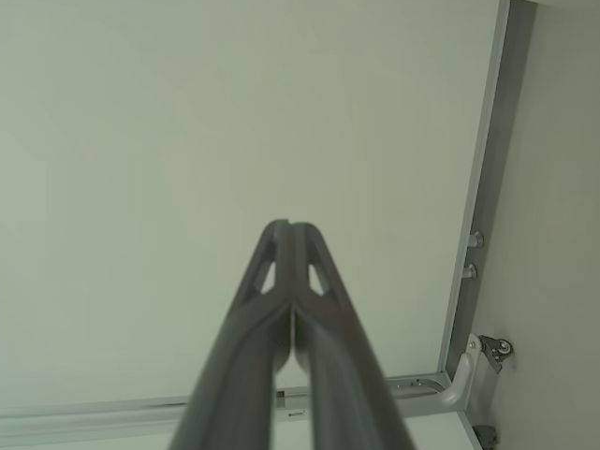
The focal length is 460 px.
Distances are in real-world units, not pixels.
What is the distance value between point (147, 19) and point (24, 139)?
0.318 metres

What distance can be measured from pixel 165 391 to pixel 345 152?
734 mm

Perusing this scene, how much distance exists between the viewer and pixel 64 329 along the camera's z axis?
3.309 ft

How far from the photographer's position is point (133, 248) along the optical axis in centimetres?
92.8

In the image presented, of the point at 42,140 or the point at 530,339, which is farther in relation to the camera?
the point at 530,339

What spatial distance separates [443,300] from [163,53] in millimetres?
802

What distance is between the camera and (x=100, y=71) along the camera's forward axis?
75.0cm

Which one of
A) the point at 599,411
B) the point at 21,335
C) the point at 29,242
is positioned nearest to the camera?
the point at 599,411

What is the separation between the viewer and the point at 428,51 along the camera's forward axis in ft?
2.610

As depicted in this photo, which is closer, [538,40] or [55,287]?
[538,40]

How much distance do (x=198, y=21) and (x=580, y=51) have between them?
60.0cm

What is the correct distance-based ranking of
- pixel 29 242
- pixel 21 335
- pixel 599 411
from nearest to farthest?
1. pixel 599 411
2. pixel 29 242
3. pixel 21 335

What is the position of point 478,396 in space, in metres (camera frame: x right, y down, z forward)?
(0.405, 0.389, 1.082)

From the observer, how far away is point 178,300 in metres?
1.002

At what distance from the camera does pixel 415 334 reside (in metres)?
1.127

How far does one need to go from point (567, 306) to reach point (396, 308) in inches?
14.50

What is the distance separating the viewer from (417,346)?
1147mm

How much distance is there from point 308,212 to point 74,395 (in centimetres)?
74.0

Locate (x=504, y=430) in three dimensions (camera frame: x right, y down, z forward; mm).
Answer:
(446, 451, 1048)

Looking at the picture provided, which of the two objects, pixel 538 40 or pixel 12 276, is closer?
pixel 538 40

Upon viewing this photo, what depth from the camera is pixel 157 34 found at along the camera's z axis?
28.84 inches

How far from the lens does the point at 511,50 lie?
2.711 feet

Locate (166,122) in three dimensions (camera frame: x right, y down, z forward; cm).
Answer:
(-24.2, -18.6, 80.8)
